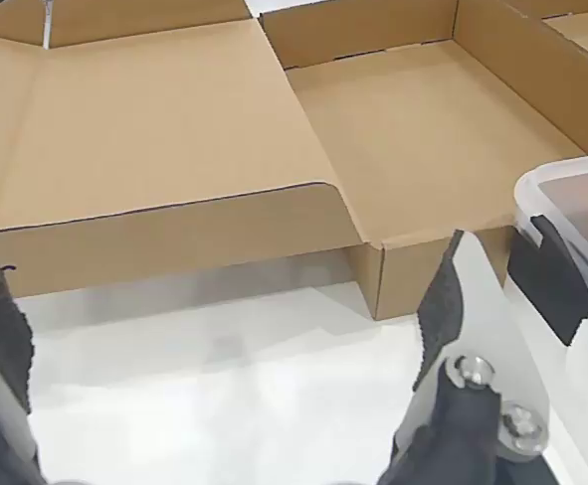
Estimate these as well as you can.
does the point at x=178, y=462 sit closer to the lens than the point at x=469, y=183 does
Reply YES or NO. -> YES
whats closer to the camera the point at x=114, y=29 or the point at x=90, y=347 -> the point at x=90, y=347
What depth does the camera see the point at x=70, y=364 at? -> 281 mm
